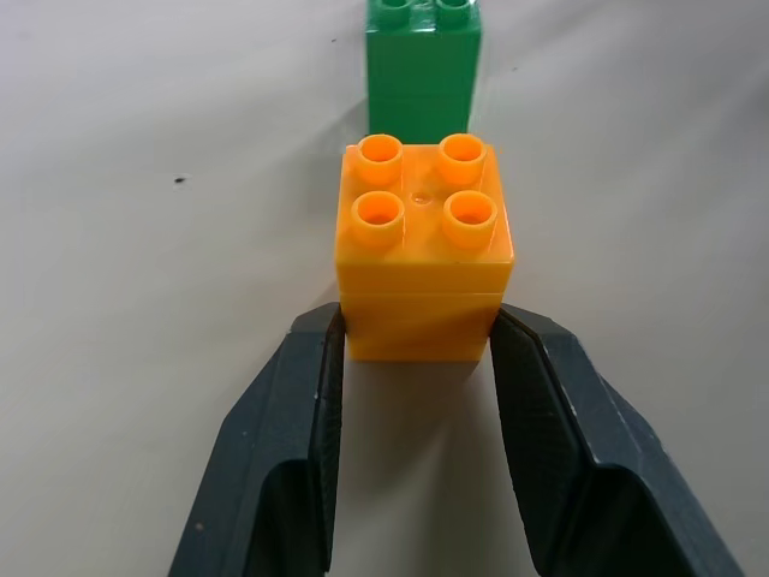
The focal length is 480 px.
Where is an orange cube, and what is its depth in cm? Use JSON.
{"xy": [423, 255], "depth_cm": 8.4}
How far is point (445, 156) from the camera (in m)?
0.09
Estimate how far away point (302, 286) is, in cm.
11.8
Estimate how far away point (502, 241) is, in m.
0.09
